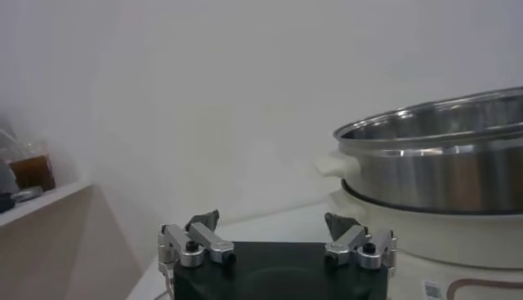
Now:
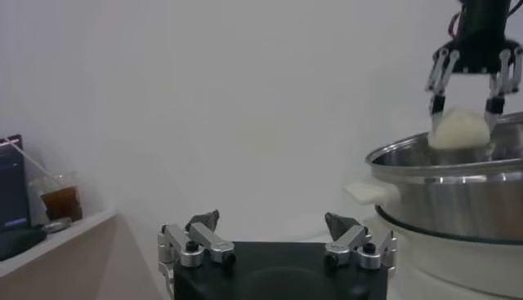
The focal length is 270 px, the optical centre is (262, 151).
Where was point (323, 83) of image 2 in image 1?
[303, 56]
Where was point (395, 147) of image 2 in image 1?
[365, 123]
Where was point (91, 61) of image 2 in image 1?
[59, 22]
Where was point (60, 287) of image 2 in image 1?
[36, 255]
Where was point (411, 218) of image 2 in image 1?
[372, 190]
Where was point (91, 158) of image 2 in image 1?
[63, 127]
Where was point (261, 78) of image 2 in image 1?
[240, 48]
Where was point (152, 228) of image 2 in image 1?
[128, 199]
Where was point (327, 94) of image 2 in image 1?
[307, 68]
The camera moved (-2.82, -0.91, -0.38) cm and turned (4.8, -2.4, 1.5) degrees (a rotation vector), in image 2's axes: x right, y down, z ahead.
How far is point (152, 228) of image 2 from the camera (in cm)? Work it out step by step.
Match in image 1: (128, 199)
Lens distortion: small
With the camera's turn undone = (128, 199) rotated by (-4.8, 2.4, -1.5) degrees = (141, 225)
Parallax in x = 141 − 152 = -11 px
Pixels from centre = 141 − 262 = -121 px
Depth = (focal length × move right − pixels from centre × move ahead) ÷ parallax = (270 × (-2.82) − (-121) × (-0.38)) ÷ (-11) = (-761.4 − 45.98) ÷ (-11) = -807.38 ÷ (-11) = 73.4 cm
